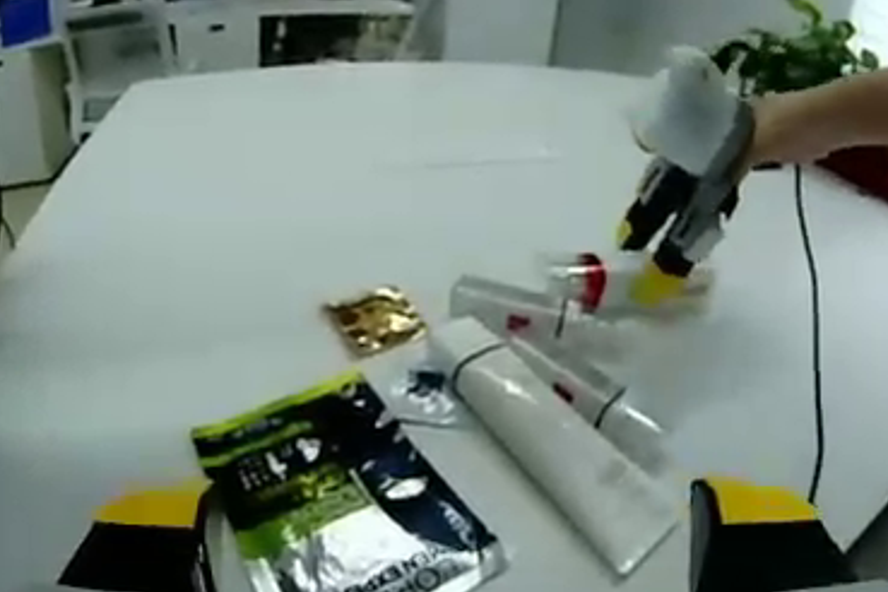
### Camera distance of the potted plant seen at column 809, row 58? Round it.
The camera sees the potted plant seen at column 809, row 58 at a depth of 80 centimeters.

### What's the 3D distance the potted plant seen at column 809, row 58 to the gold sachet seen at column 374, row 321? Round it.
The gold sachet seen at column 374, row 321 lies at a distance from the potted plant seen at column 809, row 58 of about 98 centimeters.

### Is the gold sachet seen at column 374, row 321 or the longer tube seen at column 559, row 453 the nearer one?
Looking at the gold sachet seen at column 374, row 321 and the longer tube seen at column 559, row 453, what sits nearer the lens is the longer tube.

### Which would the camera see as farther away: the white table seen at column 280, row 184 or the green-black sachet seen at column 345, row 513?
Between the white table seen at column 280, row 184 and the green-black sachet seen at column 345, row 513, the object deeper in the scene is the white table.

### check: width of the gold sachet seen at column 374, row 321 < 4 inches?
yep

